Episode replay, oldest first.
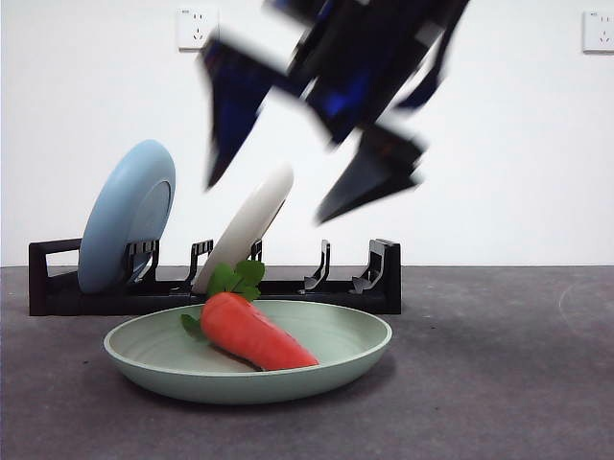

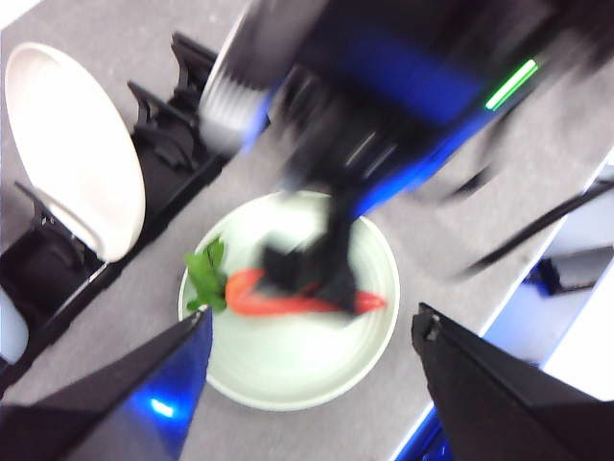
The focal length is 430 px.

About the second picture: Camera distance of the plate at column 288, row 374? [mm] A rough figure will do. 378 millimetres
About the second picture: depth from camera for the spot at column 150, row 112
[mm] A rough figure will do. 484 millimetres
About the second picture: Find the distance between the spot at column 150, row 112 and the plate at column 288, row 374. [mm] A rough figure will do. 318 millimetres
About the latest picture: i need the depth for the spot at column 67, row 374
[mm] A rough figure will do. 413 millimetres
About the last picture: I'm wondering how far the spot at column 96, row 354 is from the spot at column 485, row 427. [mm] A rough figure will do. 413 millimetres
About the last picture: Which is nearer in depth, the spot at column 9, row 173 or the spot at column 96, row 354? the spot at column 96, row 354
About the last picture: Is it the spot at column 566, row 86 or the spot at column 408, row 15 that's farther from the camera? the spot at column 566, row 86
